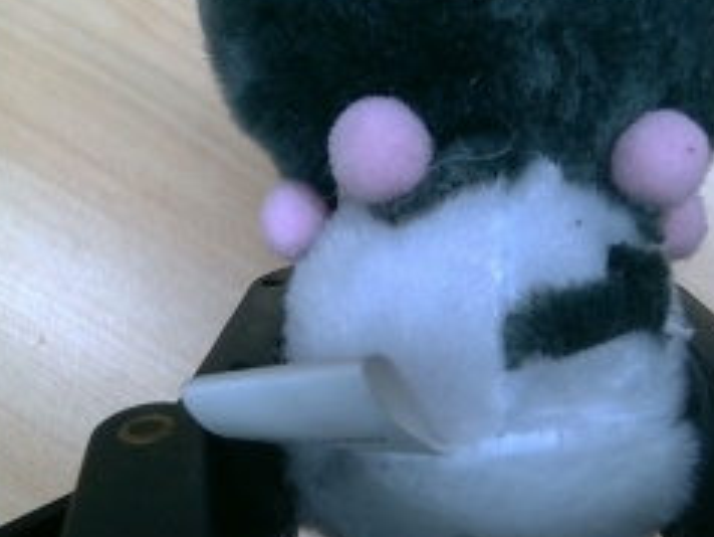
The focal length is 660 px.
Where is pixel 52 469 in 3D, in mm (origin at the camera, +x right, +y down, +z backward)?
(-85, 56, -188)

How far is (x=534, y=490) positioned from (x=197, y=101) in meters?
0.156

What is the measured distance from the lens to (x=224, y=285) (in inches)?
7.32

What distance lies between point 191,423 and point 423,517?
0.029m

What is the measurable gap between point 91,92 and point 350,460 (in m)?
0.159

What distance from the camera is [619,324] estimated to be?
6.1cm

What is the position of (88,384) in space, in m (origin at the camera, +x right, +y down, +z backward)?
(-0.075, 0.033, -0.188)

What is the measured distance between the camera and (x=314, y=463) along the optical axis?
0.073 m

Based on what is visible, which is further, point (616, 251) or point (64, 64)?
point (64, 64)

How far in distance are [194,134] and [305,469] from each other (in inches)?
5.29

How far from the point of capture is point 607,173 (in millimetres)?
61

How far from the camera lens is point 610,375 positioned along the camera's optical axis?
2.46 inches

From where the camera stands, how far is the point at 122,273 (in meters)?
0.188

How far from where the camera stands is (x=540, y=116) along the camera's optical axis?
5.8 cm

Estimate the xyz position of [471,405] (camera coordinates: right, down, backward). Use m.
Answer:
(0.011, 0.013, -0.059)

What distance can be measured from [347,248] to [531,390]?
22mm

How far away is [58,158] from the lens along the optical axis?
0.627ft

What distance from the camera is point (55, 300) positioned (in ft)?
0.622

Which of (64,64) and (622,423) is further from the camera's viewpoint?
(64,64)

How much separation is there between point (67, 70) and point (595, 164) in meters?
0.174
